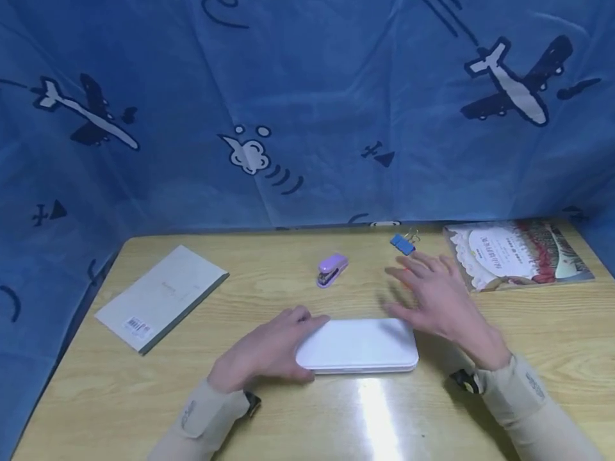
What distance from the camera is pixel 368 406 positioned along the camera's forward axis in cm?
46.5

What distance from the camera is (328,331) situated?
1.674 feet

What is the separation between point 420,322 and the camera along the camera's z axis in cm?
42.6

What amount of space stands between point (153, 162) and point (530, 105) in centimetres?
60.0

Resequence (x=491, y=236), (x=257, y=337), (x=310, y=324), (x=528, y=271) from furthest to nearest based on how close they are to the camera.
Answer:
(x=491, y=236) > (x=528, y=271) > (x=310, y=324) > (x=257, y=337)

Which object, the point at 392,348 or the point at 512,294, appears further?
the point at 512,294

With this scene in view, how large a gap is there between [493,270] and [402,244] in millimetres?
177

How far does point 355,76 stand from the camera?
0.43m

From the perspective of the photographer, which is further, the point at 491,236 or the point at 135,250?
the point at 135,250

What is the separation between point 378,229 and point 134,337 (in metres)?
0.52

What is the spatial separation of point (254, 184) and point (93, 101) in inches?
10.47

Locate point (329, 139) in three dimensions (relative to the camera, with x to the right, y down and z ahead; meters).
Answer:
(0.035, -0.165, 0.523)

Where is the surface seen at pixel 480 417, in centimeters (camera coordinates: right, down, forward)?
(24.6, 29.6, 44.3)

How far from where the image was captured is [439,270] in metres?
0.46

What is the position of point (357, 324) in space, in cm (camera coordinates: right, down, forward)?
(8.1, 16.9, 51.5)

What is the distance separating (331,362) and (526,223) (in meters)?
0.52

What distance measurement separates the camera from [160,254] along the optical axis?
0.72 metres

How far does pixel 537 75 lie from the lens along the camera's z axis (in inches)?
15.61

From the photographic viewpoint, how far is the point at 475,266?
1.956ft

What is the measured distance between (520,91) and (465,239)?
12.78 inches

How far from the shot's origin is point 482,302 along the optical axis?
1.816ft

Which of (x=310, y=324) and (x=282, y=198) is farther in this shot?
(x=282, y=198)

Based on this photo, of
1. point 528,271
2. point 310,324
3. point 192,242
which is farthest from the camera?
point 192,242
